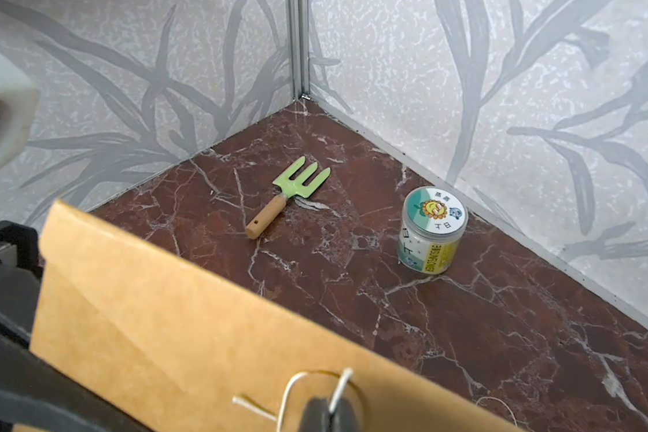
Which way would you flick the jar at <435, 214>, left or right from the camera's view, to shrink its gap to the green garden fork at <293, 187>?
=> left
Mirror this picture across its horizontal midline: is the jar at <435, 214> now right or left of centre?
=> right
